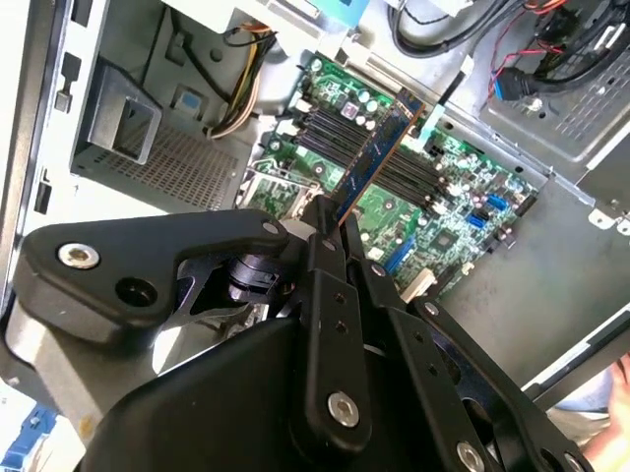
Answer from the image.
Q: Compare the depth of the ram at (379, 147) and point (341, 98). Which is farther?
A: Point (341, 98)
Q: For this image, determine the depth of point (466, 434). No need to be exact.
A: 7 cm
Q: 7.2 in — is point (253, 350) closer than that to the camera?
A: Yes
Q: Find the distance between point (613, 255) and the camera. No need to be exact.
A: 28 cm
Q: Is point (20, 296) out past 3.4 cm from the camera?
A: Yes
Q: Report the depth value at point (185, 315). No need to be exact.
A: 9 cm
